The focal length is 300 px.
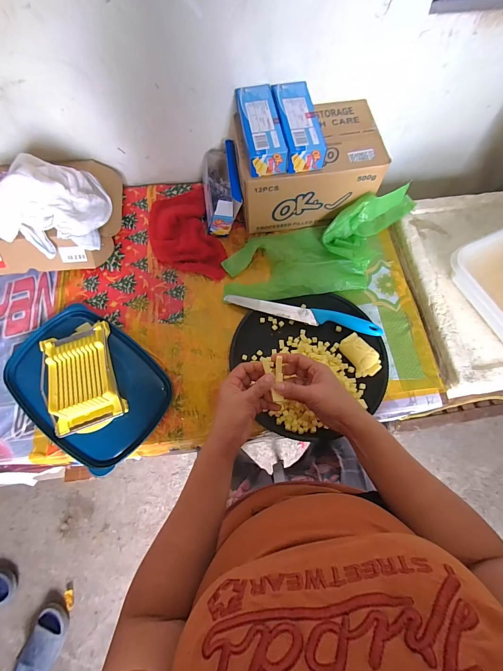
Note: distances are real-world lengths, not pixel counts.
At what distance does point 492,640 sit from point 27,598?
1472mm

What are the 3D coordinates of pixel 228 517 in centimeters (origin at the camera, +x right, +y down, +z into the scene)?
(-3.5, 27.4, 45.1)

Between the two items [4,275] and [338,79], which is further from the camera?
[4,275]

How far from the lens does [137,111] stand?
0.602 meters

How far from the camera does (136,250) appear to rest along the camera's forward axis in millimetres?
686

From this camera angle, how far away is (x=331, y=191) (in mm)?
609

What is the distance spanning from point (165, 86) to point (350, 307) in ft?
1.818

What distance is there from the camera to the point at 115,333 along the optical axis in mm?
612

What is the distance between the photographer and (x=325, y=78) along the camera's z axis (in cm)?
57.9

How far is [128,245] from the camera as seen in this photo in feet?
2.268

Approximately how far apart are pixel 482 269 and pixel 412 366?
8.82 inches

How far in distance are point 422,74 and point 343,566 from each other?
81.7 centimetres

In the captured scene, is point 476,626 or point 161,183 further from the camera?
point 161,183

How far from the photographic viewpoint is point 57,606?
1028 mm

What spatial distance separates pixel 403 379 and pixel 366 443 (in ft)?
0.774

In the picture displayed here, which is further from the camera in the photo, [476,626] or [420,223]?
[420,223]

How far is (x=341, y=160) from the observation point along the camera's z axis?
0.572m

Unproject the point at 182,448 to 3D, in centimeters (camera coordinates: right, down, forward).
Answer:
(-13.3, 21.9, 58.0)

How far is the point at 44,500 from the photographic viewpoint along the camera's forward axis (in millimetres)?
1162

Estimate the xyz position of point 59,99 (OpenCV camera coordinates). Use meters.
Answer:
(-0.367, -0.450, 0.572)

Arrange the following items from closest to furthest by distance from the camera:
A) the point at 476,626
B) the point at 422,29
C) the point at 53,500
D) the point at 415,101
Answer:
1. the point at 476,626
2. the point at 422,29
3. the point at 415,101
4. the point at 53,500

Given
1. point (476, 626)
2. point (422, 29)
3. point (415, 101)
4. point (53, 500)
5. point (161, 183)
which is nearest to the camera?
point (476, 626)

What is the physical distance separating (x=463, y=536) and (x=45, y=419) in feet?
2.081
